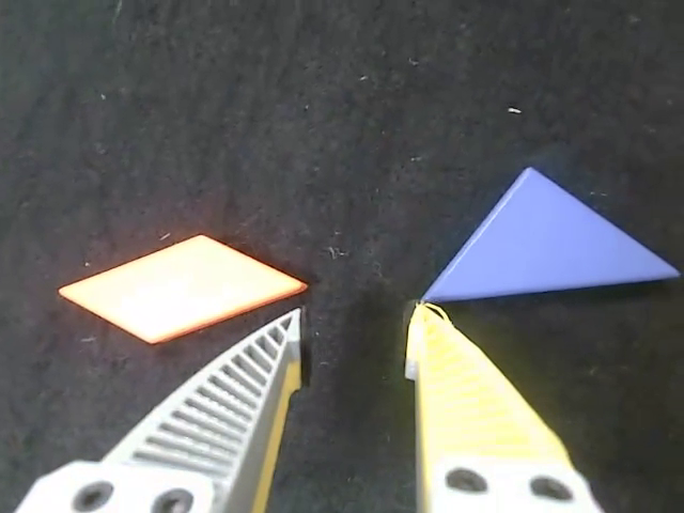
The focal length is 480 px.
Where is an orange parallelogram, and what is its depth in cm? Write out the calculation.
Pixel: (183, 286)
Edges: (167, 247), (197, 328)
Size in the image = sqrt((197 - 167)^2 + (328 - 247)^2) = 86 px
True size: about 2.8 cm
Depth = focal length * true size / size in the image = 480 * 2.8 / 86 = 15.6 cm
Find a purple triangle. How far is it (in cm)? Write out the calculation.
Pixel: (545, 241)
Edges: (539, 173), (551, 291)
Size in the image = sqrt((551 - 539)^2 + (291 - 173)^2) = 119 px
True size: about 3.3 cm
Depth = focal length * true size / size in the image = 480 * 3.3 / 119 = 13.3 cm
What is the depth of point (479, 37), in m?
0.150
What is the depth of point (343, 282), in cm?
15.1
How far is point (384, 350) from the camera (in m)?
0.147
